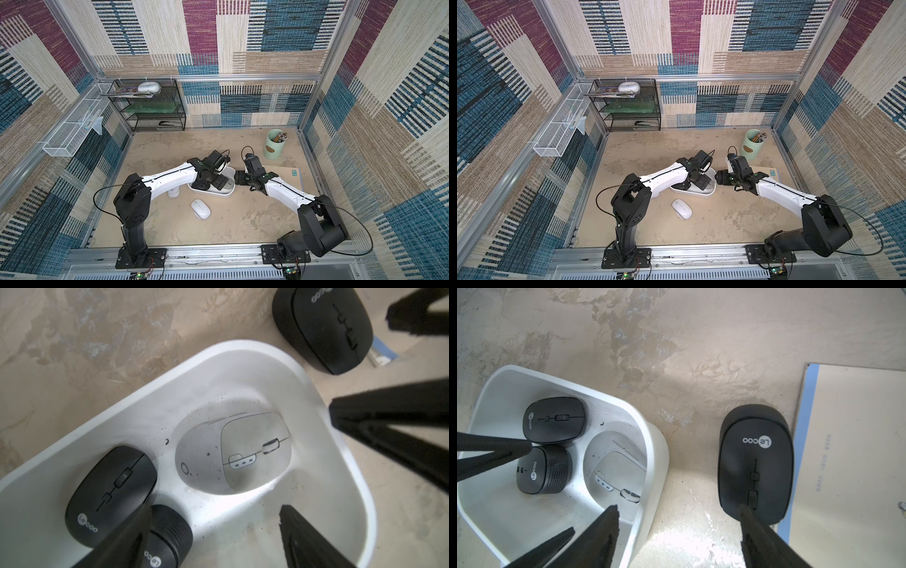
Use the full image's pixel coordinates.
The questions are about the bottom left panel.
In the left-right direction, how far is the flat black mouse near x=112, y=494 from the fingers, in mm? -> left by 91
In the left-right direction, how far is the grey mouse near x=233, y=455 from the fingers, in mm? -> right by 12
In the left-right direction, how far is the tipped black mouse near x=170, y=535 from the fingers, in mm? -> left by 41
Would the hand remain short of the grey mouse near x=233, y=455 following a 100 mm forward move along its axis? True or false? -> false
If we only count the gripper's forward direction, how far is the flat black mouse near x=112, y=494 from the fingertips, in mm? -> 33
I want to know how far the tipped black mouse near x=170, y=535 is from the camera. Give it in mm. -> 137
